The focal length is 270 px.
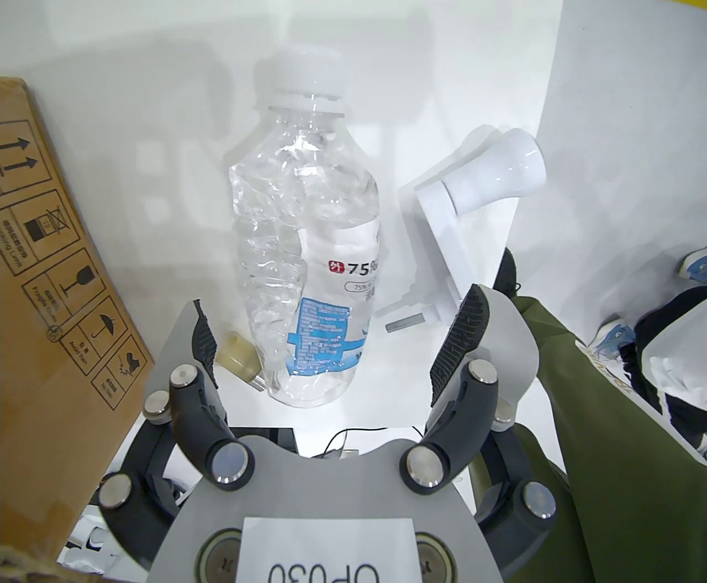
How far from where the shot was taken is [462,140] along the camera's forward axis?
13.6cm

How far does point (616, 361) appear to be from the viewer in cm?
107.4

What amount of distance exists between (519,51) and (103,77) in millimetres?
206

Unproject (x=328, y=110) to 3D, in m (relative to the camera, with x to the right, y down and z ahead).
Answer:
(-0.006, -0.086, 0.127)

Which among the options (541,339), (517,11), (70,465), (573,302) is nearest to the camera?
(517,11)

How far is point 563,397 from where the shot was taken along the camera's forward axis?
1.616 feet

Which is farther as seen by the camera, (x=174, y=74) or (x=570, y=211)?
(x=570, y=211)

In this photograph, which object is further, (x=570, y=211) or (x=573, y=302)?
(x=573, y=302)

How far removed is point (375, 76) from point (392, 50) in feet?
0.043

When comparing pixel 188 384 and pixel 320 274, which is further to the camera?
pixel 320 274

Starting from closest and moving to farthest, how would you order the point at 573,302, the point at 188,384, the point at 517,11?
the point at 188,384, the point at 517,11, the point at 573,302

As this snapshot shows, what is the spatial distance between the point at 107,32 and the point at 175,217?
95 millimetres

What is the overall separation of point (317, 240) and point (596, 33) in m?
0.951

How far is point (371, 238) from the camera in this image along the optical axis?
0.124 meters

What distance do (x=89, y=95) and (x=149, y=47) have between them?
0.044m

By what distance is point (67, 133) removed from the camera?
13.6 centimetres

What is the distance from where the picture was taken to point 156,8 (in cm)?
10.8

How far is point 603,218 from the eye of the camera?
76.7 cm

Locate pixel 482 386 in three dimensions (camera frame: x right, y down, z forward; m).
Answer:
(0.040, 0.029, 0.073)

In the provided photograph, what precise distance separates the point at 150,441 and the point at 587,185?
1.072 metres

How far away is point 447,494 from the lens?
2.15 inches

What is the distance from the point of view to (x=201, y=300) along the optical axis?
197 millimetres

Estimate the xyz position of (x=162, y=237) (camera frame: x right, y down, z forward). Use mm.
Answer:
(-116, -31, 170)
